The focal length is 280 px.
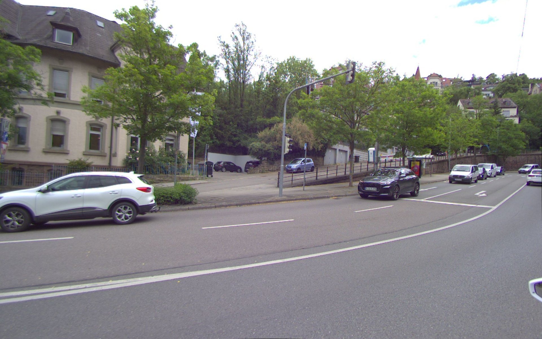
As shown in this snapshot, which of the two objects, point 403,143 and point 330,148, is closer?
point 403,143

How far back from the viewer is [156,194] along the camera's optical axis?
8918mm

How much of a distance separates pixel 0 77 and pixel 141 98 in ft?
22.8

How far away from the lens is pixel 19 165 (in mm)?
19995

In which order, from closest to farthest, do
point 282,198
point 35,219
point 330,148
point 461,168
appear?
point 35,219
point 282,198
point 461,168
point 330,148

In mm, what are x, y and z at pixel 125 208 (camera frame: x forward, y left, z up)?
(8525, 4539, -1098)

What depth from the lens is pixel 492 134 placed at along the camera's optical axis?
6001 centimetres

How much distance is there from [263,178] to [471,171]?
21305mm

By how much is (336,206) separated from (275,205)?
2.62 meters

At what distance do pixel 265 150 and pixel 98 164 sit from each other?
15227 millimetres

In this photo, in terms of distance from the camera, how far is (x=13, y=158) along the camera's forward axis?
20.0 metres

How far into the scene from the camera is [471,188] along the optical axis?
2106cm

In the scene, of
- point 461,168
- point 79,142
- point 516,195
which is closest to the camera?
point 516,195

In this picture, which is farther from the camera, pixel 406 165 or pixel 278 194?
pixel 406 165

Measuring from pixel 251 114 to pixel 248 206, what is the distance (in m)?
34.8

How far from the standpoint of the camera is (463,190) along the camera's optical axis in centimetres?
1912

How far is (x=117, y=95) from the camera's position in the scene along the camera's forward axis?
40.6ft

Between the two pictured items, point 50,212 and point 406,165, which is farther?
point 406,165

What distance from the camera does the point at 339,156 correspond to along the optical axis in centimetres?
4105

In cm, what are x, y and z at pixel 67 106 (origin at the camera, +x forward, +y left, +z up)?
(2070, 1532, 461)

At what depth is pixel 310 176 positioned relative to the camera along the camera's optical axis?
906 inches

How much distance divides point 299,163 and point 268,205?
16.8 metres

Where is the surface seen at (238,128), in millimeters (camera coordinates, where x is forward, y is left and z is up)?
(44888, 5497, 6655)
